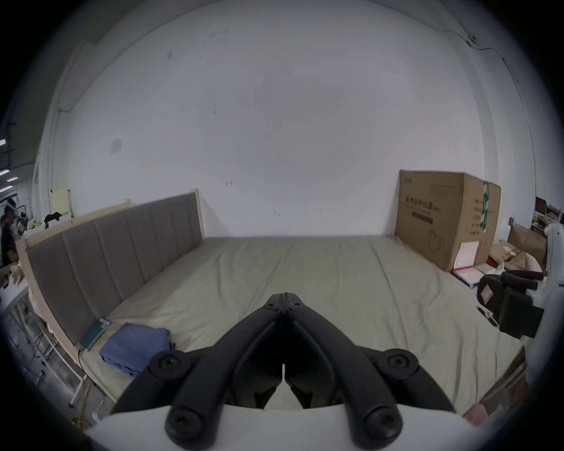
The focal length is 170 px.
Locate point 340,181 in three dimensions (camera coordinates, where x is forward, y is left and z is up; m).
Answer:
(1.060, -0.393, 0.302)

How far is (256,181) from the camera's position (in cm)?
110.4

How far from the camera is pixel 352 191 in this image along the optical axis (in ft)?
3.515

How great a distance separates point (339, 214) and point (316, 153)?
45.0 centimetres

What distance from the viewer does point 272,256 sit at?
34.56 inches

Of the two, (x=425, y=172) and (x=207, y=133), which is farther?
(x=207, y=133)

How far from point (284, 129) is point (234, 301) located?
1028 mm

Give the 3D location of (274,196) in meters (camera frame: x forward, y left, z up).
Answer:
(1.123, 0.053, 0.202)

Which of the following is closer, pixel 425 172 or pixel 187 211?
pixel 425 172

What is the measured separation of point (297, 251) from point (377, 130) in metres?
1.000

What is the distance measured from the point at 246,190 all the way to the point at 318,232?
23.13 inches

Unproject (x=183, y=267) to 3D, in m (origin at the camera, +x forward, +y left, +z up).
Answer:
(0.770, 0.523, -0.216)

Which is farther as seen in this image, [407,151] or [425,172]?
[407,151]

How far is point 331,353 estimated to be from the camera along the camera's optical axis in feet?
0.171

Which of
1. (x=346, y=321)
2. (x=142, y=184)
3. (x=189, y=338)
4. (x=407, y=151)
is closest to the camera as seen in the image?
(x=189, y=338)

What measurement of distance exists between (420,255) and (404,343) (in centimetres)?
67.5

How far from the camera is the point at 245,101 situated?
944mm

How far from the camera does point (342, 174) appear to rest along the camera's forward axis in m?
1.045

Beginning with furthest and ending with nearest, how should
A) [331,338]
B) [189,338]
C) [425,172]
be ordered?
[425,172]
[189,338]
[331,338]

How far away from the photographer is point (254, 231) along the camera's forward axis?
1.205 meters

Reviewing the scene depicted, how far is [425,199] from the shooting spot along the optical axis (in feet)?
2.479

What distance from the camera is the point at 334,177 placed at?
1054mm

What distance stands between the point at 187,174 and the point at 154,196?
429mm
